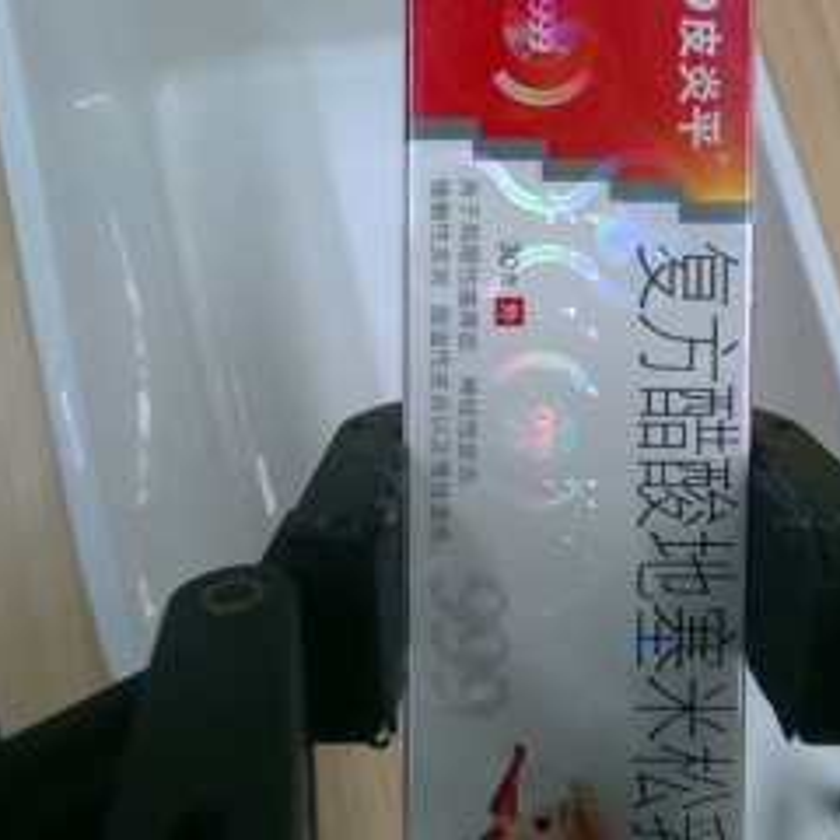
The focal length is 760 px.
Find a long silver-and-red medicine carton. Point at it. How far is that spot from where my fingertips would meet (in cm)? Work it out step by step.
Where the fingertips would meet: pixel (558, 477), depth ≈ 11.2 cm
Long silver-and-red medicine carton: pixel (582, 435), depth ≈ 8.9 cm
Ahead = object depth − fingertip depth = 8.9 − 11.2 = -2.3 cm
Right of the fingertips ≈ 0.1 cm
Down from the fingertips ≈ -0.7 cm
Total distance = √(ahead² + right² + down²) = √((-2.3)² + 0.1² + (-0.7)²) = 2.4 cm
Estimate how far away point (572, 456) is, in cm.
8.9
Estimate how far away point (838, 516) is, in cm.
7.4
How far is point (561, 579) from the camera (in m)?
0.09
